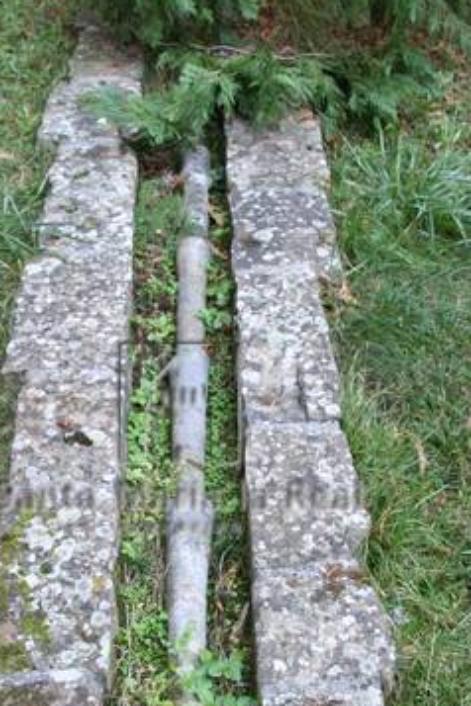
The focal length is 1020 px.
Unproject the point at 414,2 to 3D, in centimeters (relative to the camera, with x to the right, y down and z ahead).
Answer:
(77, -152, 465)

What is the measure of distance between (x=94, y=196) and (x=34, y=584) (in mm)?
1903

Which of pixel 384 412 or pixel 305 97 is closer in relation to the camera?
pixel 384 412

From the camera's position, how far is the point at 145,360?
12.1 ft

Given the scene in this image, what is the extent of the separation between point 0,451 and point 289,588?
1.07 metres

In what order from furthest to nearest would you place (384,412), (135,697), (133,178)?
(133,178)
(384,412)
(135,697)

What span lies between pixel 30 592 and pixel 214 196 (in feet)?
7.56

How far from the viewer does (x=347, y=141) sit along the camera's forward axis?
184 inches

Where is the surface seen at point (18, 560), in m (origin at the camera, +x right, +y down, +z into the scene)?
(-0.60, 0.58, 2.77)

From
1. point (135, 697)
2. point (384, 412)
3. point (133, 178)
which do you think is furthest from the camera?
point (133, 178)

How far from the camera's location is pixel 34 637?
2583 millimetres

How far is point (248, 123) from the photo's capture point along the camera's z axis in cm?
464

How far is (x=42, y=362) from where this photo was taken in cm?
340

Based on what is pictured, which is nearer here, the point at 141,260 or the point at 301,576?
the point at 301,576

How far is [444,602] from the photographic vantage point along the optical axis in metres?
2.94

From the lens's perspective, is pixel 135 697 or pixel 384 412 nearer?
pixel 135 697

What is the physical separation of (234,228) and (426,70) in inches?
52.3

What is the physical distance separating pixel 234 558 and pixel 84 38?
3.13 meters

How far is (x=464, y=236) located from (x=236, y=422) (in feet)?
4.36

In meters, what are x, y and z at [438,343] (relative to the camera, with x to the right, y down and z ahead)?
(0.73, -0.03, 3.73)

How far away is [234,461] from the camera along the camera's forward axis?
11.0 ft

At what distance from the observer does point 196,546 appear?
2995mm

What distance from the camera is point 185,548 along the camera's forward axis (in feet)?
9.79
